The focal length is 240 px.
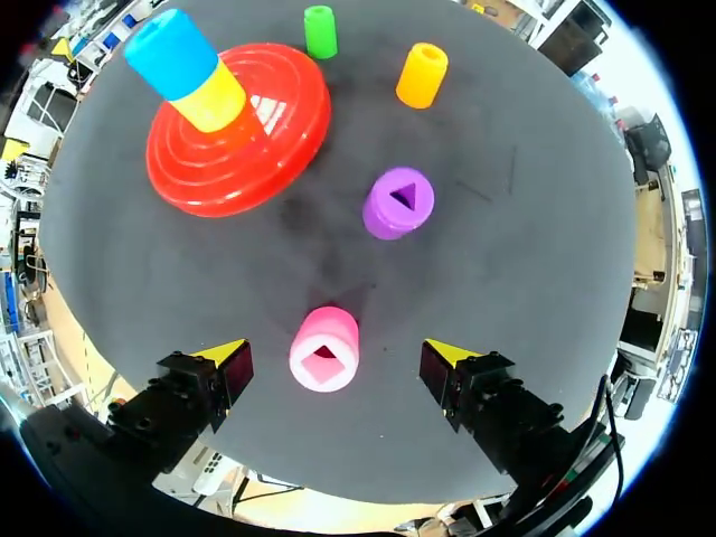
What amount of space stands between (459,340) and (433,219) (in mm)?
94

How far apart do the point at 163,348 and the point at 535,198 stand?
0.37 meters

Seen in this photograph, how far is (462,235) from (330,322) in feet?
0.37

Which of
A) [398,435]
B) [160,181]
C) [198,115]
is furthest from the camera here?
[398,435]

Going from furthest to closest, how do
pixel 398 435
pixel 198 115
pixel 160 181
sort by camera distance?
pixel 398 435 > pixel 160 181 > pixel 198 115

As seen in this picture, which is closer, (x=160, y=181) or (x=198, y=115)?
(x=198, y=115)

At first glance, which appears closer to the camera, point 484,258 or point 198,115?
point 198,115

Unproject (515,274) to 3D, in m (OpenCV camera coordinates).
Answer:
(0.140, 0.011, 0.158)

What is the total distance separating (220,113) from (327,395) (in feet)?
0.74

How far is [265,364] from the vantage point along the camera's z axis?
164 millimetres

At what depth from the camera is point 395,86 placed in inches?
6.23

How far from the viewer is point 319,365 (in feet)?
0.37

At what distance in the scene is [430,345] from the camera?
9.5 centimetres

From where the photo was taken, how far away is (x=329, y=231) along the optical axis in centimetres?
16.1

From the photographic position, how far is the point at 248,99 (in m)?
0.14

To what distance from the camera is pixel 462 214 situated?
0.16 m

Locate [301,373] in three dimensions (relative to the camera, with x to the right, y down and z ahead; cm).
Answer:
(-2.2, 5.6, 10.8)

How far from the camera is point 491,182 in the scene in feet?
0.52

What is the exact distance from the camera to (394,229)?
120 millimetres

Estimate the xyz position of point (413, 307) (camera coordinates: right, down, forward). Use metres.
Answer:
(0.049, 0.032, 0.160)

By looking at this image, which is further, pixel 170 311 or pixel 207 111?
pixel 170 311

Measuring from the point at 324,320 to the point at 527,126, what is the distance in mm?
260
